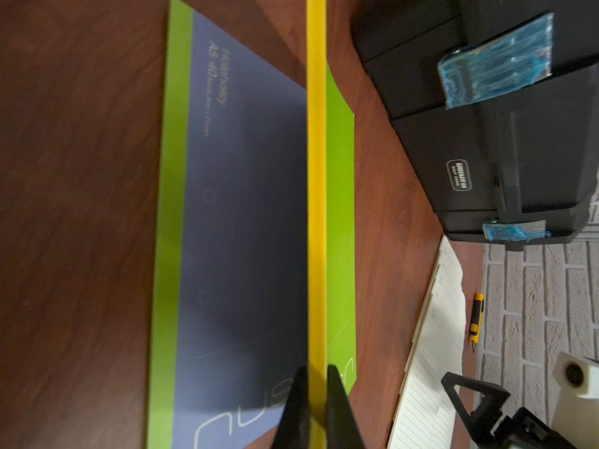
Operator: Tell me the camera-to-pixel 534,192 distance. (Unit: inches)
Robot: 11.2in
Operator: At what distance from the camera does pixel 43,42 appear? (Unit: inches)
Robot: 4.0in
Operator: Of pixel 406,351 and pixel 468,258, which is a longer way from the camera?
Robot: Pixel 468,258
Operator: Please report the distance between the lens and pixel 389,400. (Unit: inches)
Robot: 11.1in
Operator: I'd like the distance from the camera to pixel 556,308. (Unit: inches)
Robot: 25.4in
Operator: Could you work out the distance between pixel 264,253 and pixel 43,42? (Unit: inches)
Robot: 4.8in
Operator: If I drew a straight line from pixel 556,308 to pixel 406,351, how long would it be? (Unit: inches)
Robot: 26.5in
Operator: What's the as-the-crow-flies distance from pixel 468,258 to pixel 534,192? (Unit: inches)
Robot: 14.3in
